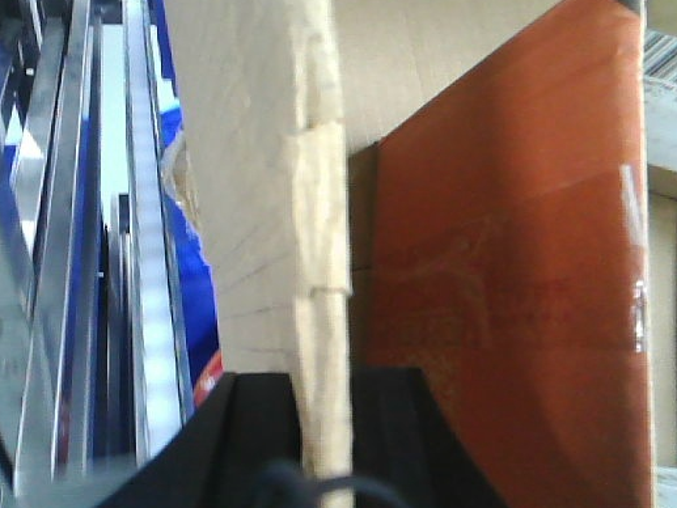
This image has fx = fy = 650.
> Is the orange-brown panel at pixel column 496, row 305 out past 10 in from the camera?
no
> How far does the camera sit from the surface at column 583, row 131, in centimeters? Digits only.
15.0
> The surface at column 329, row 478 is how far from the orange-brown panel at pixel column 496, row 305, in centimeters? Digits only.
11.6
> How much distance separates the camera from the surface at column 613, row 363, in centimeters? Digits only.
13.9
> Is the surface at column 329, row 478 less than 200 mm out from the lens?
yes
